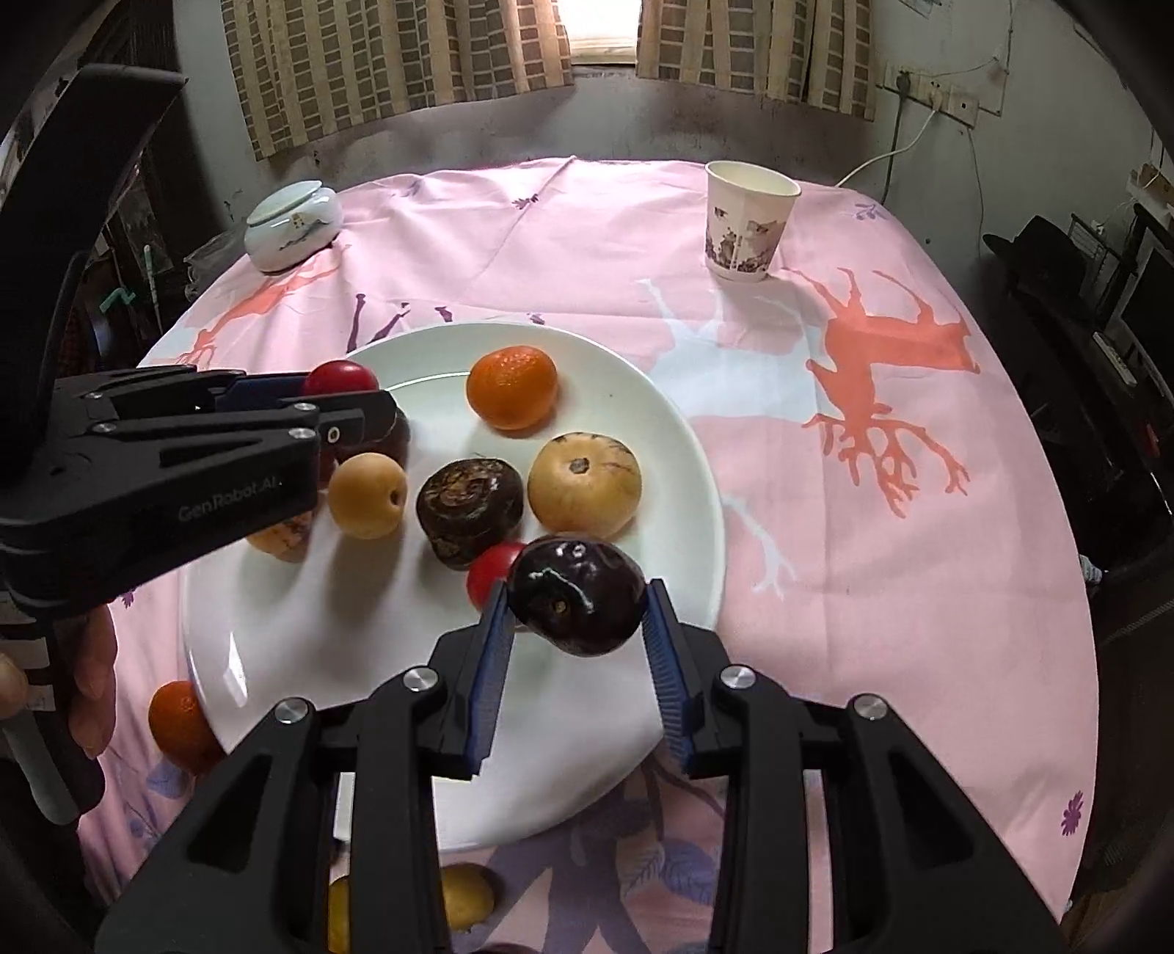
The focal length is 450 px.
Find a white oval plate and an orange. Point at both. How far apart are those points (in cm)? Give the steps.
White oval plate: at (328, 627), depth ≈ 17.3 cm
Orange: at (511, 389), depth ≈ 20.6 cm
Difference across the image ≈ 13.6 cm
Depth difference = 20.6 − 17.3 = 3.3 cm
Straight-line distance = √(difference across the image² + depth difference²) = √(13.6² + 3.3²) = 14.0 cm
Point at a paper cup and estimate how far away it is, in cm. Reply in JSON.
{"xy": [752, 200], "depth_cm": 24.7}
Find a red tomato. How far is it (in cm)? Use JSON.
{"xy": [495, 561], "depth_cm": 15.9}
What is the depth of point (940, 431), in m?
0.20
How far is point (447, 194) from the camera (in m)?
0.46
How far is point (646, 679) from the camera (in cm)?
14.3
